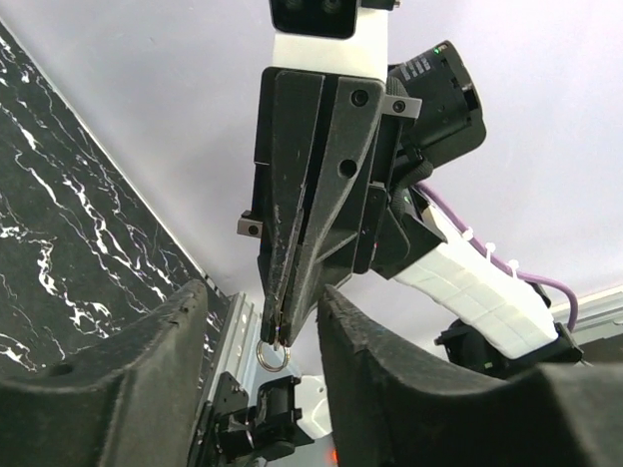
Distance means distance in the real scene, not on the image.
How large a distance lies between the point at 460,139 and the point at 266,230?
6.04 inches

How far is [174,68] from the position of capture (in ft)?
2.01

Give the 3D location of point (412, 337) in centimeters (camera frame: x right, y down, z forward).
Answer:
(19.7, 20.6, 87.6)

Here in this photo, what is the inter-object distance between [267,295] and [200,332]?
5.8 centimetres

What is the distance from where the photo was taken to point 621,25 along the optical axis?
22.08 inches

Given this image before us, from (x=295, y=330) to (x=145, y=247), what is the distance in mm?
516

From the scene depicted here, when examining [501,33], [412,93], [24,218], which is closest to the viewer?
[412,93]

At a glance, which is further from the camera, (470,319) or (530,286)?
(530,286)

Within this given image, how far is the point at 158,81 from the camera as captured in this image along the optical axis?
62.3 centimetres

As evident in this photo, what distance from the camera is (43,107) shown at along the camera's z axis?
1.813ft

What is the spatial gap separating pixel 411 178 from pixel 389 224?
0.04 metres

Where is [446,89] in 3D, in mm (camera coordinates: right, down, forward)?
(82, -88, 274)

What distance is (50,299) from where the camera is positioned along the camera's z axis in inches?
17.44

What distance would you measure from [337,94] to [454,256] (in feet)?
0.69

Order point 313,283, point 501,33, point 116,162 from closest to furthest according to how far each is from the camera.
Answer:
point 313,283 < point 501,33 < point 116,162

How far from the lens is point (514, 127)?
2.094 ft

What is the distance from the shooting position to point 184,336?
93 millimetres

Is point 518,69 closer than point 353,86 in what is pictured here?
No

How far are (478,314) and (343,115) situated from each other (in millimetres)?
287

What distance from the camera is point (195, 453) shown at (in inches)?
21.48

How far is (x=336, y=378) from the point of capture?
3.54 inches

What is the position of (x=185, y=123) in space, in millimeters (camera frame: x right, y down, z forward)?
(-197, -172, 656)

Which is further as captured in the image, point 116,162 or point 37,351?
point 116,162
